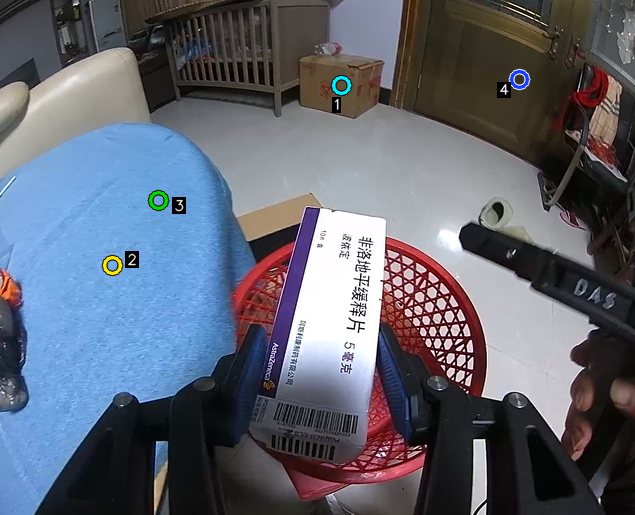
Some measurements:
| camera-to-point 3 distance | 10.5 inches. |
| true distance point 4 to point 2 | 85.9 inches. |
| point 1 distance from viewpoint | 62.5 inches. |
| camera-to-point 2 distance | 8.3 inches. |
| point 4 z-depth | 47.2 inches. |
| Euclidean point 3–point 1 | 68.2 inches. |
